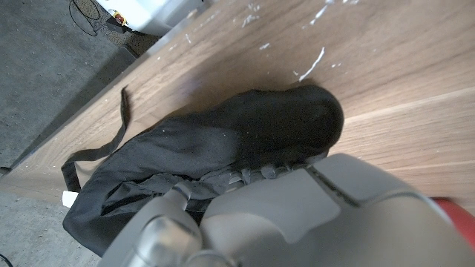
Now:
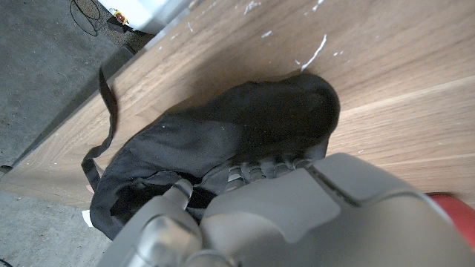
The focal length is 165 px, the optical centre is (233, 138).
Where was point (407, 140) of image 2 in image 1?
[405, 147]
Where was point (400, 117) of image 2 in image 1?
[398, 126]
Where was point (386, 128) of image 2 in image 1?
[384, 136]
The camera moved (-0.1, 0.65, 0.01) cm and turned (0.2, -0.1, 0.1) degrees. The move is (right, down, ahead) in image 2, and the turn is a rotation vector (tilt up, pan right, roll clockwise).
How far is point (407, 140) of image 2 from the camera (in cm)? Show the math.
Match in image 1: (405, 147)
Lens distortion: small
Corrected for the turn = (405, 147) rotated by (-0.2, 0.1, -0.1) degrees = (406, 147)
Parallax in y = 147 - 140 = 7 px, too small to triangulate
Estimated depth ~ 15.1 cm
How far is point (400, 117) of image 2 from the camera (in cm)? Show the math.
Match in image 1: (398, 126)
Lens distortion: small
Corrected for the turn = (398, 126) rotated by (-0.2, 0.1, -0.1) degrees = (399, 126)
Parallax in y = 126 - 117 = 9 px, too small to triangulate
Estimated depth ~ 13.0 cm
